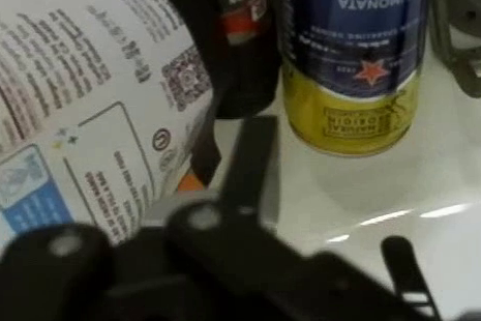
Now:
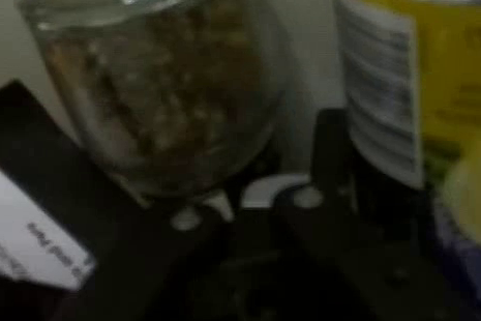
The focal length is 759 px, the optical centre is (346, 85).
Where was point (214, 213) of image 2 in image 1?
on the gripper
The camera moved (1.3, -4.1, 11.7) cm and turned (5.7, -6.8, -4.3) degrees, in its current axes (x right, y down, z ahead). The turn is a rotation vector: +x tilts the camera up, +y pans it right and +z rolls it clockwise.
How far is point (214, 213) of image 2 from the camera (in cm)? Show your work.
In image 1: it moves with the camera, so can't triangulate
Estimated depth ≈ 11.6 cm
